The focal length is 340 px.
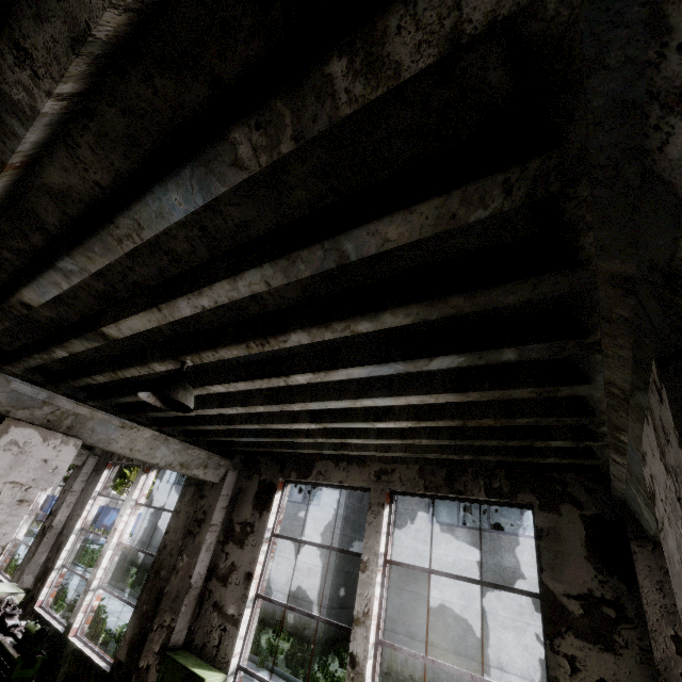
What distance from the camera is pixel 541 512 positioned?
139 inches

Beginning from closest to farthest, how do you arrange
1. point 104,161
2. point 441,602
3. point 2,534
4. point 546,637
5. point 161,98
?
point 161,98, point 104,161, point 546,637, point 2,534, point 441,602

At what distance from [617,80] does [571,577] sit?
400 centimetres

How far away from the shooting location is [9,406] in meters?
3.91

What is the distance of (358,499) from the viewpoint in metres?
16.7

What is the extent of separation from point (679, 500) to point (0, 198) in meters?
2.94

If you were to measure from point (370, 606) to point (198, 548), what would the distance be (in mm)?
3066

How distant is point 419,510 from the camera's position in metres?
13.7

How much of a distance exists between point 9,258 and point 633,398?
378cm

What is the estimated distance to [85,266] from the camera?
6.48 ft

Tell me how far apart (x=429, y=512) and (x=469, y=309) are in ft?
46.2

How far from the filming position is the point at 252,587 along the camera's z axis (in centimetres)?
489

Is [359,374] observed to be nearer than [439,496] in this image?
Yes

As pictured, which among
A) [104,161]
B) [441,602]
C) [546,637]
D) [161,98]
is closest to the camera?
[161,98]

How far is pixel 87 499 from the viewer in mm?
8680

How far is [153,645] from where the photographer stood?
4980 millimetres

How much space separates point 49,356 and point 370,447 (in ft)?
12.1

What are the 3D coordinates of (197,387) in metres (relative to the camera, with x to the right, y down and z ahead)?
(-1.45, 0.47, 3.46)

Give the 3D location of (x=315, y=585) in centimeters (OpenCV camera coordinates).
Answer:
(-106, 1036, 1445)

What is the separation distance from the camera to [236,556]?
529cm

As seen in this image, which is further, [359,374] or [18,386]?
[18,386]

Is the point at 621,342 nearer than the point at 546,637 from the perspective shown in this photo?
Yes

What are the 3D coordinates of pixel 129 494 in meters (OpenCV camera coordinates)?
(-4.81, 3.50, 7.76)
